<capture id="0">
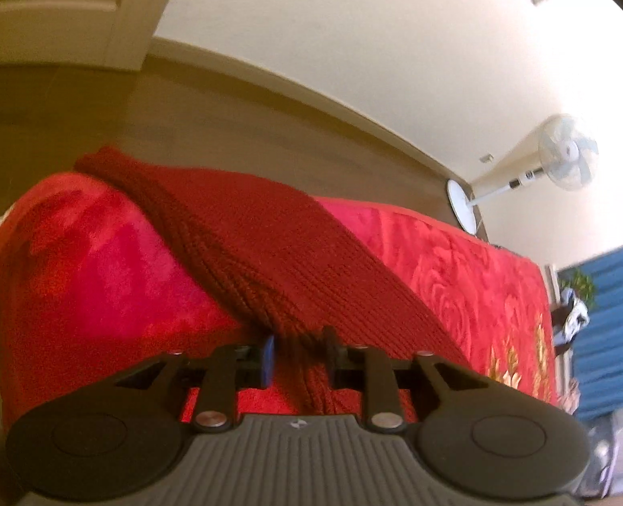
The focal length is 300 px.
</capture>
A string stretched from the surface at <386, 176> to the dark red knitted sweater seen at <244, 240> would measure 131.3 cm.
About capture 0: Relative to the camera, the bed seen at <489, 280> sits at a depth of 47.6 cm.
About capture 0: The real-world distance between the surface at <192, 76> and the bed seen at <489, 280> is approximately 103.1 cm.
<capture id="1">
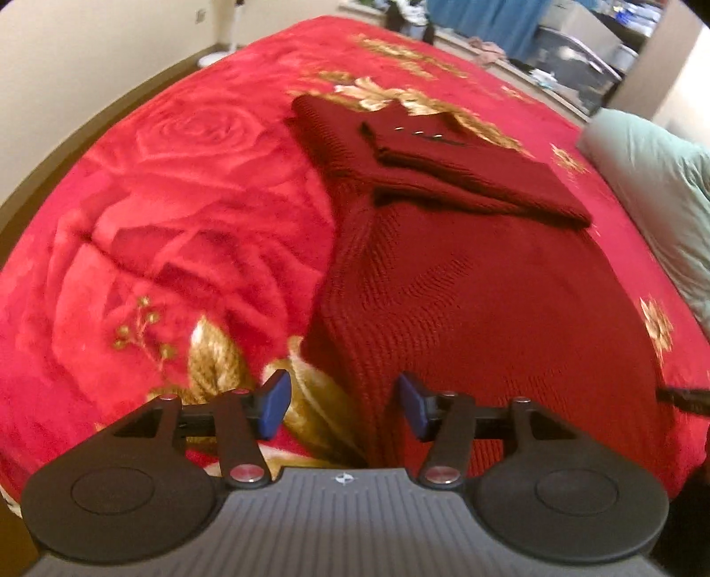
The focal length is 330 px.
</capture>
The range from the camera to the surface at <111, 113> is 102.1 cm.
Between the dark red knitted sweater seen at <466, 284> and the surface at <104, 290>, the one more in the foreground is the surface at <104, 290>.
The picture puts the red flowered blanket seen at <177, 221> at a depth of 21.5 cm.
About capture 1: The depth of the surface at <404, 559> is 3.9 cm.
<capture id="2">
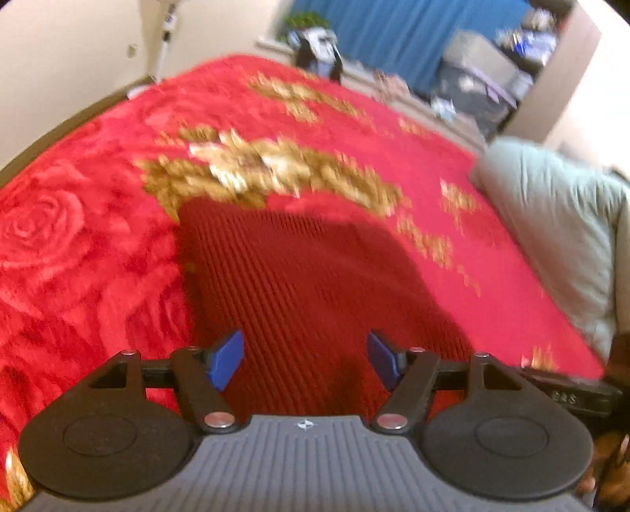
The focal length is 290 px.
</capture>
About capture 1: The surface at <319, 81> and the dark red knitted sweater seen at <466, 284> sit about 42.2 cm from each other.
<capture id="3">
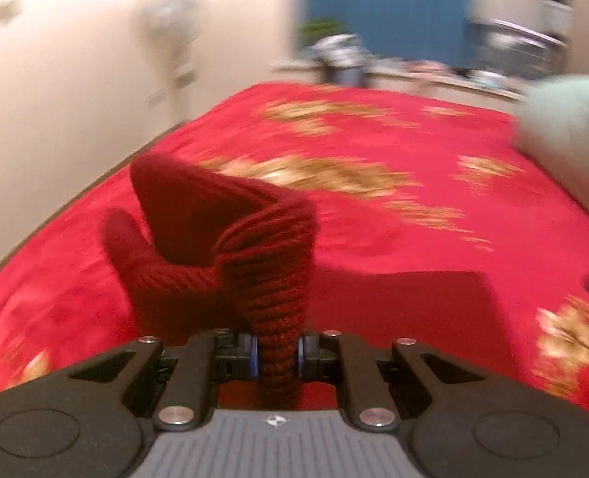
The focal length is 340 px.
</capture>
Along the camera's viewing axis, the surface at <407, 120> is 109.7 cm out.
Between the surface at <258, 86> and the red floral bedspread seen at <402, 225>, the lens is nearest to the red floral bedspread seen at <402, 225>.
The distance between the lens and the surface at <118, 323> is 37.7 cm.
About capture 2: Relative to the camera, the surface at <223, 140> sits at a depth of 50.5 cm.
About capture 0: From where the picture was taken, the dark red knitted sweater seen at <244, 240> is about 17.3 cm away.
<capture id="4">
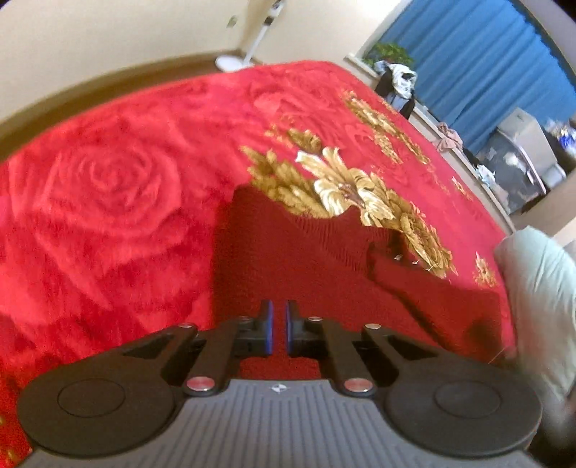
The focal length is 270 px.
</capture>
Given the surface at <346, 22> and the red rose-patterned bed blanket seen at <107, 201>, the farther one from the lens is the surface at <346, 22>.
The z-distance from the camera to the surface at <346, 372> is 6.5 cm.
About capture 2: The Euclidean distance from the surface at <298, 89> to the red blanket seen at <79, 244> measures 94.7 cm.
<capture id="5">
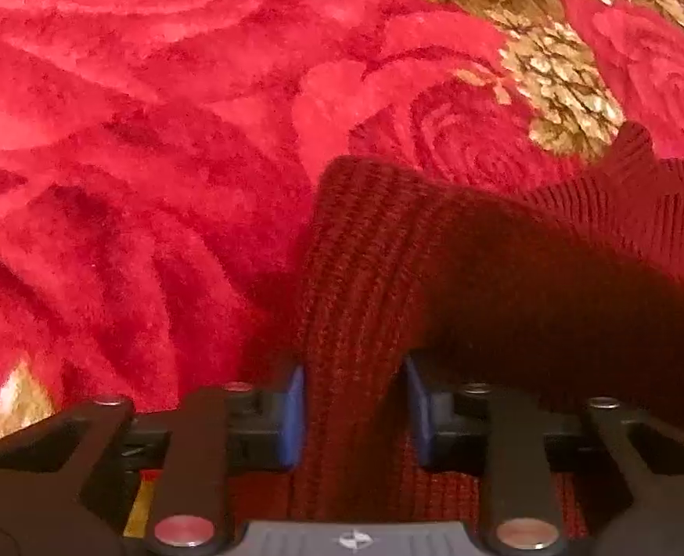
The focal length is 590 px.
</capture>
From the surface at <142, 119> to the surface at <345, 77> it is 10.6 cm.
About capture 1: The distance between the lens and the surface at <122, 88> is 100.9 cm.
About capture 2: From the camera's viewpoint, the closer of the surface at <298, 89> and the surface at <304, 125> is the surface at <304, 125>.
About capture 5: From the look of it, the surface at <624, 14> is 42.1 cm from the camera.
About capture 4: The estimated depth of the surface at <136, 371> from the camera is 5.9 cm.
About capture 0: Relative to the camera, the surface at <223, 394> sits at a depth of 6.9 cm.
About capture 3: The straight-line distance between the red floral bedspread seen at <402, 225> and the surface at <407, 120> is 68.3 cm.
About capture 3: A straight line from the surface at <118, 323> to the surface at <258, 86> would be 139.8 cm long.
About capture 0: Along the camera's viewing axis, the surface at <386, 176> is 137.1 cm out.
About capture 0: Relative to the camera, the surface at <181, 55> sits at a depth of 77.1 cm.
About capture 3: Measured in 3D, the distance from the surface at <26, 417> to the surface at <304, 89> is 156.8 cm.
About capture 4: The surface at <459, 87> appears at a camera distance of 168.3 cm.
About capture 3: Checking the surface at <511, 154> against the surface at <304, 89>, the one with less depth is the surface at <511, 154>.
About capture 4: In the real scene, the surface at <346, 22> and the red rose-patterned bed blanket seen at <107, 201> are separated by 188.2 cm, point to point.
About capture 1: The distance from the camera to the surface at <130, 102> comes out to 111.0 cm.
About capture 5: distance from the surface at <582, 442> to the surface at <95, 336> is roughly 16.6 cm
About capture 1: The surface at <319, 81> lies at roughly 45.6 cm from the camera.
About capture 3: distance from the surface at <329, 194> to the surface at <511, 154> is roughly 72.3 cm
